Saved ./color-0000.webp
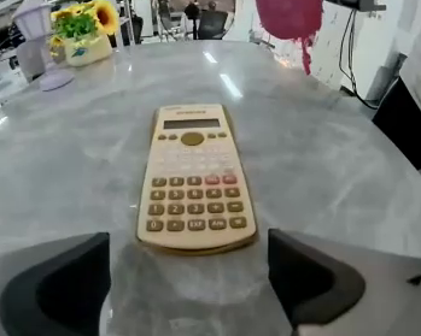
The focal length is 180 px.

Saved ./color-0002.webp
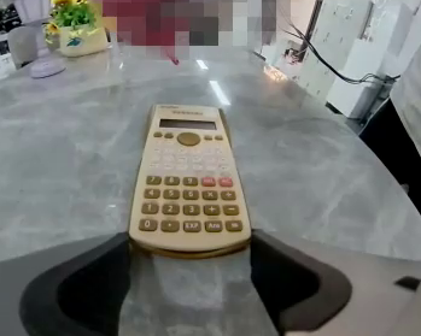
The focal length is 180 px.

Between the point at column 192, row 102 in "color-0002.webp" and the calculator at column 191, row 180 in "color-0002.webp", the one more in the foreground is the calculator at column 191, row 180 in "color-0002.webp".
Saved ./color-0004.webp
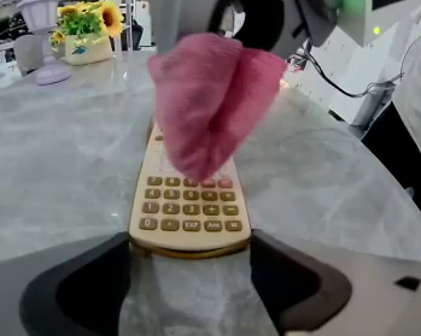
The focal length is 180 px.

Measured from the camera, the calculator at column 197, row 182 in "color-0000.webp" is 125 mm away.
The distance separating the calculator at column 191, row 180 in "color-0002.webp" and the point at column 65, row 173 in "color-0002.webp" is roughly 106 mm.
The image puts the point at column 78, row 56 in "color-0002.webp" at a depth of 330 mm.
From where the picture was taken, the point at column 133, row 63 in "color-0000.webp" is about 358 mm away.
